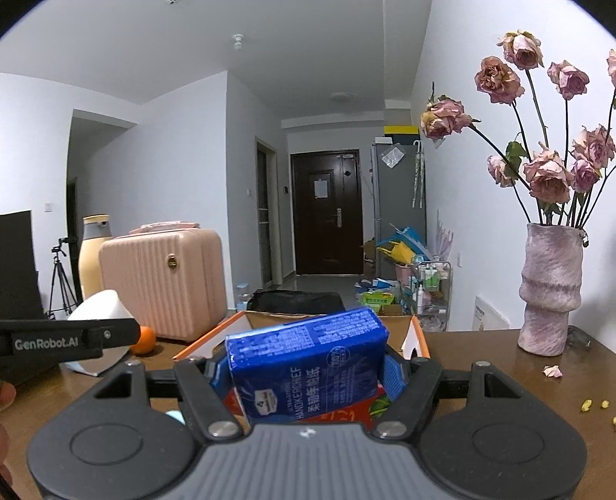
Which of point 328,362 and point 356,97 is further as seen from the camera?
point 356,97

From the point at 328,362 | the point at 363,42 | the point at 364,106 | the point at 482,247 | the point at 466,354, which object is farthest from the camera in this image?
the point at 364,106

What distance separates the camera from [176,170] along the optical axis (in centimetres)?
276.3

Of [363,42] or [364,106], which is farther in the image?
[364,106]

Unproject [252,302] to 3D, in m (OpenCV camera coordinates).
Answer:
(-0.279, 0.125, 1.406)

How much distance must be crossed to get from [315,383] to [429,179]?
2798mm

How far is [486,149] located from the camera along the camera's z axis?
1.064m

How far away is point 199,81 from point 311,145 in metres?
2.402

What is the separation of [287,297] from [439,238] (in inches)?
60.53

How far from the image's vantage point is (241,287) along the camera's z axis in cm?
309.5

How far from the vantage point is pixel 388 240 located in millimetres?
2751

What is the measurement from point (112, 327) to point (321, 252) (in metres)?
4.810

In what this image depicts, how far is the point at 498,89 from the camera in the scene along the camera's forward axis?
0.270 m

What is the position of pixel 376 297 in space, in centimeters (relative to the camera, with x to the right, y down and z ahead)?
(64.0, 18.4, 266.4)

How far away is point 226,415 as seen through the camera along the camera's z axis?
6.2cm

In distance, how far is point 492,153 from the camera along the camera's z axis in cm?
100.3

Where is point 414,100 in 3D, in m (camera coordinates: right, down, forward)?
(1.217, -2.051, 2.687)

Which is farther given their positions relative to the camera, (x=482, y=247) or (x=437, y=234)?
(x=437, y=234)

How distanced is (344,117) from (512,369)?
15.139 ft

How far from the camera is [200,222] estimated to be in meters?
2.832

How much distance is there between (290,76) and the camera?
276.0cm

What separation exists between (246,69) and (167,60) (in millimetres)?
899

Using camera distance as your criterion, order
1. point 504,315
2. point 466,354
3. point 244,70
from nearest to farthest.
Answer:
point 466,354, point 504,315, point 244,70
